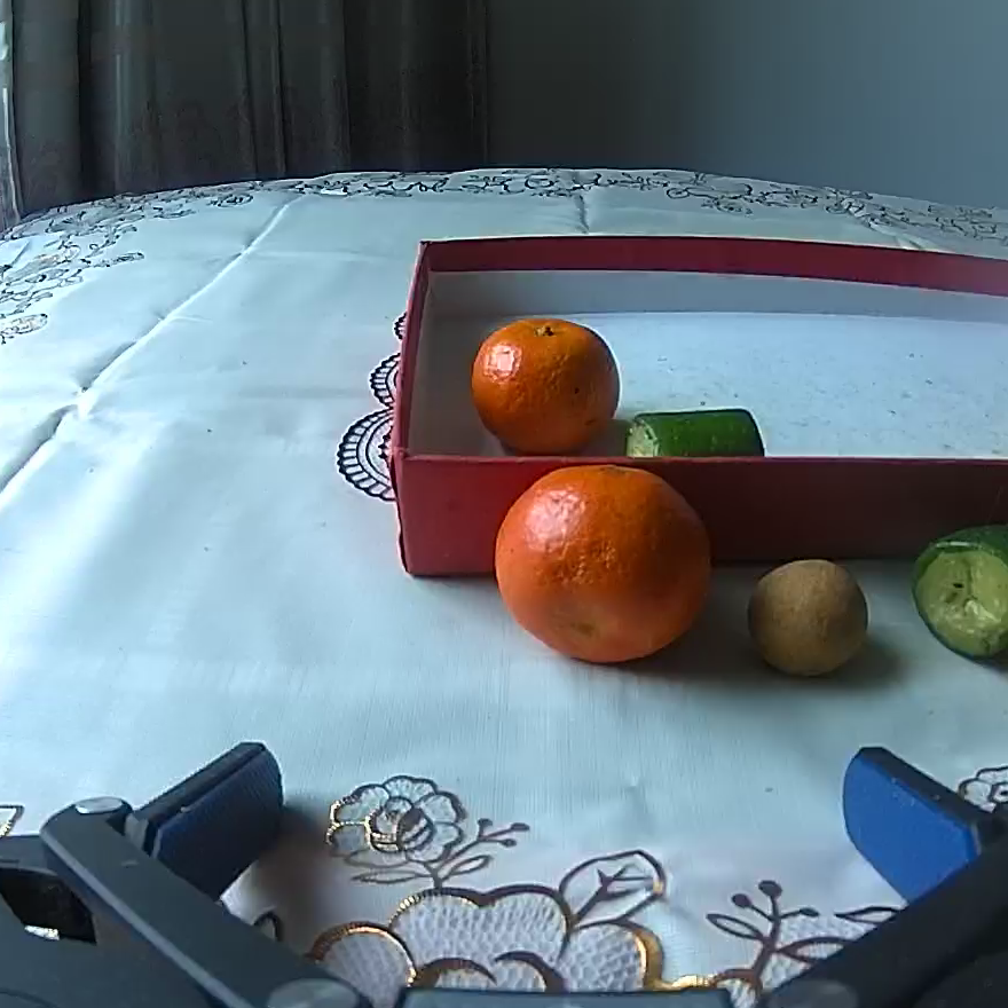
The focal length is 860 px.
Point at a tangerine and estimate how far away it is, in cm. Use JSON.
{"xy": [598, 554], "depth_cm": 16.6}
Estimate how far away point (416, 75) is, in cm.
113.6
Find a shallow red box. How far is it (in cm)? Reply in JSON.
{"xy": [884, 369], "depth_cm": 33.0}
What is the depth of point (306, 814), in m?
0.15
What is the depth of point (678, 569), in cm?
17.1
